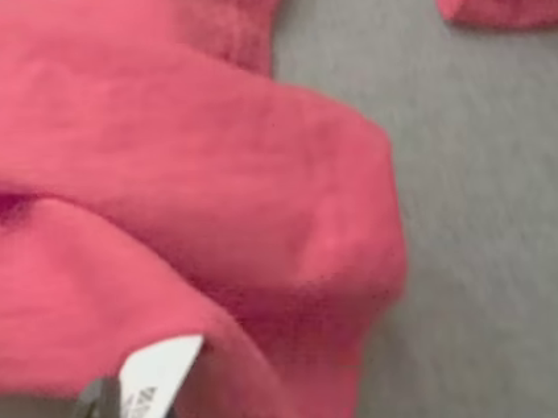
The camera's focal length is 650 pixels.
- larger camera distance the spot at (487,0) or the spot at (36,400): spot at (487,0)
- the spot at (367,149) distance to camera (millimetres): 167
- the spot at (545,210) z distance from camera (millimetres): 192
